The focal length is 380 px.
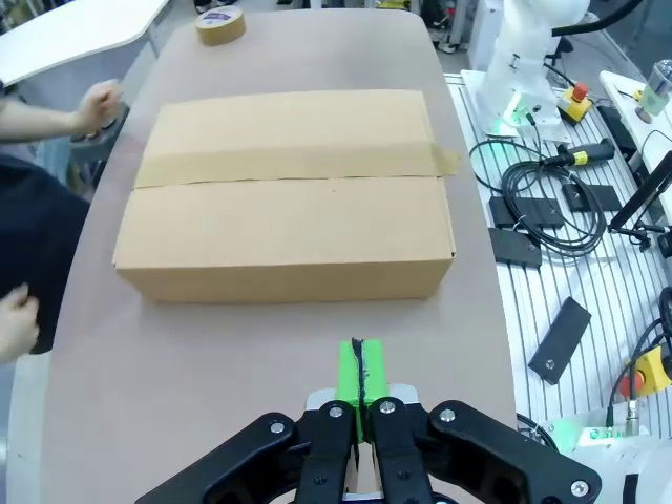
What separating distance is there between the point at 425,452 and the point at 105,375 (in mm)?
412

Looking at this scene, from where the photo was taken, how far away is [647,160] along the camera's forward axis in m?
0.72

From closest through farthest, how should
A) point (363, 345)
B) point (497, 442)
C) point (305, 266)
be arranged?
point (497, 442), point (363, 345), point (305, 266)

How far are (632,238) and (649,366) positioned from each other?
1.033 feet

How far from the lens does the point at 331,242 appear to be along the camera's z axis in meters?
0.39

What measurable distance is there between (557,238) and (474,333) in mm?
298

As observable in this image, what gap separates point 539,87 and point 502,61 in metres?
0.09

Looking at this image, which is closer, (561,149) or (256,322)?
(256,322)

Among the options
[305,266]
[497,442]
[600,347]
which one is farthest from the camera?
[600,347]

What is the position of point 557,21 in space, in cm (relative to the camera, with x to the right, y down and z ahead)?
(38.5, -40.1, 46.6)

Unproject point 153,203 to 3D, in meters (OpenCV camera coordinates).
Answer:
(-0.198, -0.065, 0.401)

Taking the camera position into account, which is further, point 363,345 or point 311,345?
point 311,345

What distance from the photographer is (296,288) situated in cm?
41.5

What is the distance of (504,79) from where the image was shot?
2.041 feet

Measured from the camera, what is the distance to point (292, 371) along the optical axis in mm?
408

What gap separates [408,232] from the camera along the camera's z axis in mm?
395

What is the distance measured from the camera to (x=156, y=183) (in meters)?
0.42

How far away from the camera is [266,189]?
418 millimetres

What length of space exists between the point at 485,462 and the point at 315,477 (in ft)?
0.14

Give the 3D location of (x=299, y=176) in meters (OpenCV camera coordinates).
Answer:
(-0.032, -0.096, 0.430)

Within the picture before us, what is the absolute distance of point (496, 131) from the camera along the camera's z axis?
696 millimetres

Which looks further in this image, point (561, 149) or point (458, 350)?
point (561, 149)

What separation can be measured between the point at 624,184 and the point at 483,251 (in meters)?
0.53
